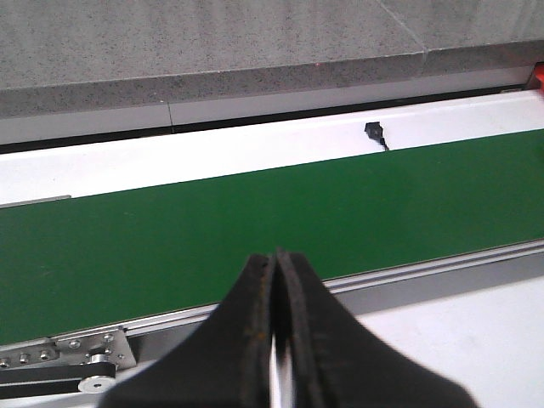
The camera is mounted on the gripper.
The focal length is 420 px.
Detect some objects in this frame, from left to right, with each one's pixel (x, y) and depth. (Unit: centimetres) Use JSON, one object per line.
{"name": "green conveyor belt", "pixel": [65, 265], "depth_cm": 36.7}
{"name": "black cable connector", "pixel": [374, 130], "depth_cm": 61.4}

